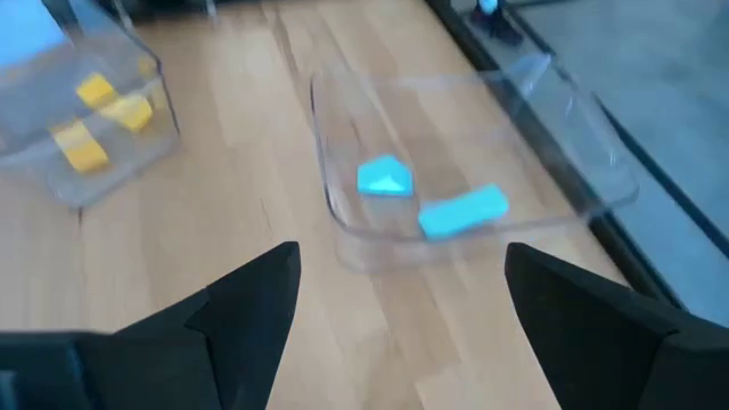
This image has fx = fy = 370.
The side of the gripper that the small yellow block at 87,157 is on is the left.
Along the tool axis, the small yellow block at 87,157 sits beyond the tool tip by 20.4 cm.
